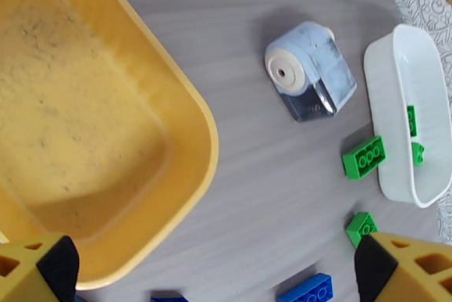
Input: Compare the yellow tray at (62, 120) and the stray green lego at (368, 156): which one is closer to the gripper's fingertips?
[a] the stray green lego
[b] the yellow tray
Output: b
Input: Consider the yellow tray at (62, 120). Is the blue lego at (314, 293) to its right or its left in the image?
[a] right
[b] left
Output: a
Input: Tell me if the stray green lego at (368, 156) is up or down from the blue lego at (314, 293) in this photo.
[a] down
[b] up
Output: b
